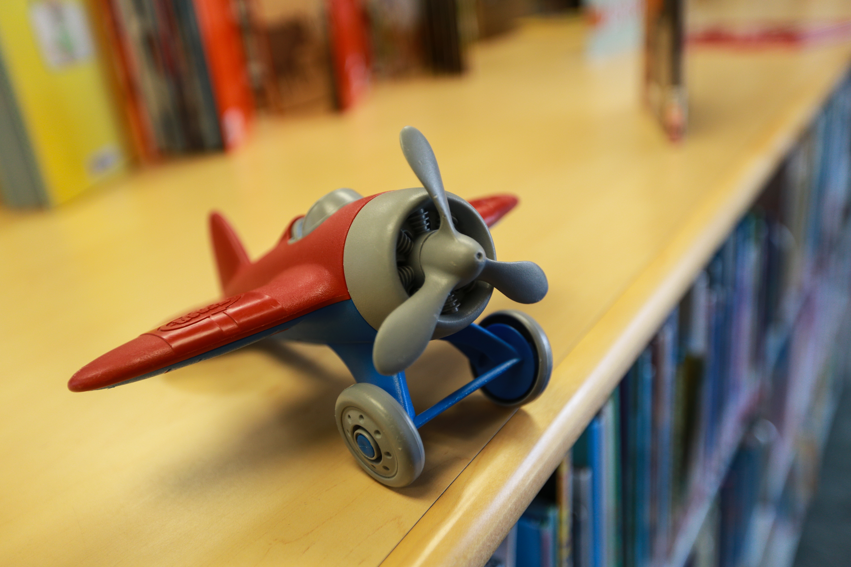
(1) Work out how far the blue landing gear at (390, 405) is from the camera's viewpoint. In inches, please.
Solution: 14.5 inches
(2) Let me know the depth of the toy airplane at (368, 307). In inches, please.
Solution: 14.6 inches
